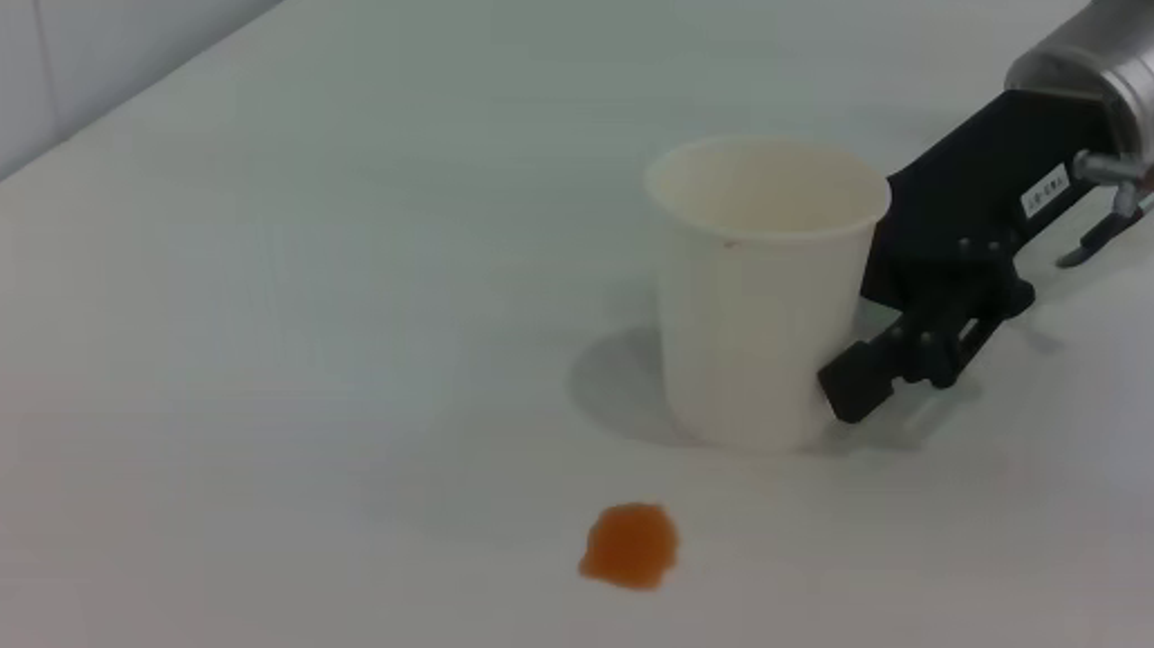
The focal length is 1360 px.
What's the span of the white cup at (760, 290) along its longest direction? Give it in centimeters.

10.0

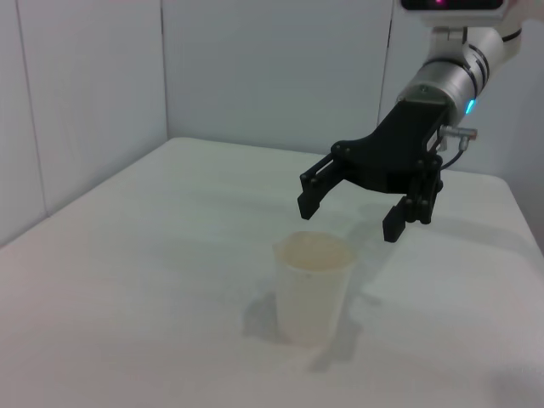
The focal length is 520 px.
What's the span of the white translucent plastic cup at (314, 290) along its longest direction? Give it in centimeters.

9.9

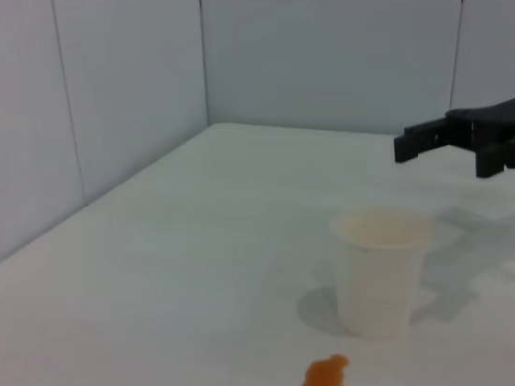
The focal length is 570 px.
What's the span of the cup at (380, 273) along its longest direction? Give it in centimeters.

10.0

